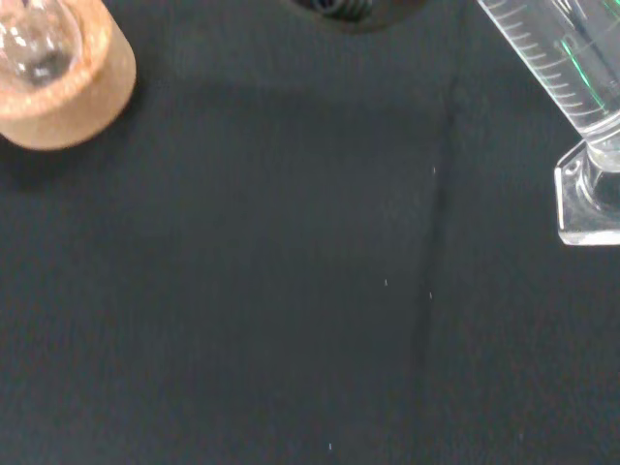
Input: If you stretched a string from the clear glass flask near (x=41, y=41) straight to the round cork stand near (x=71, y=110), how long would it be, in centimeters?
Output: 3.3 centimetres
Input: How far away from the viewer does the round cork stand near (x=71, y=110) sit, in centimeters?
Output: 27.2 centimetres
